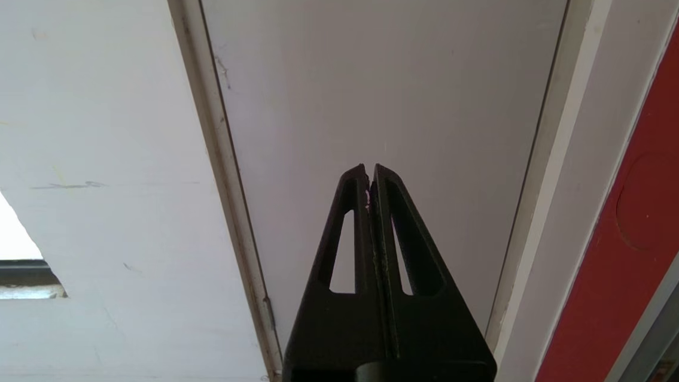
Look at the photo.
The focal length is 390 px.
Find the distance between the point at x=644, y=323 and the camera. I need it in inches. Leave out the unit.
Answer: 22.4
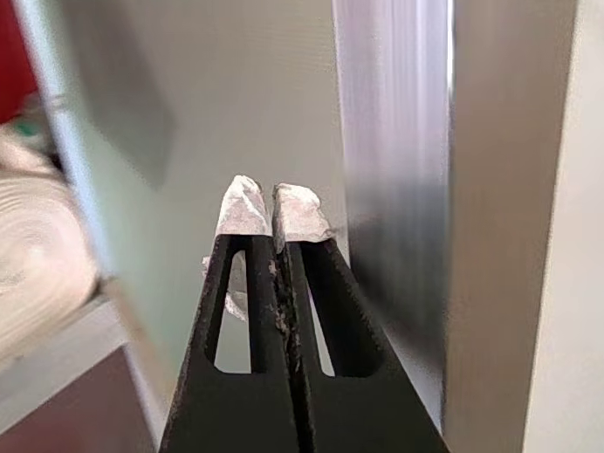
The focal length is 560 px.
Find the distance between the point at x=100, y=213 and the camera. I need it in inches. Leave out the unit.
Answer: 24.3
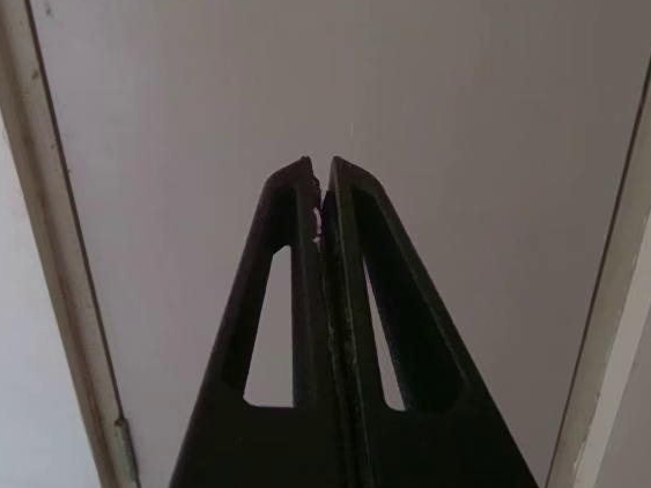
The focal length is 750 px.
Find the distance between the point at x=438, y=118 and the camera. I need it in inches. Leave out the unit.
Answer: 26.1
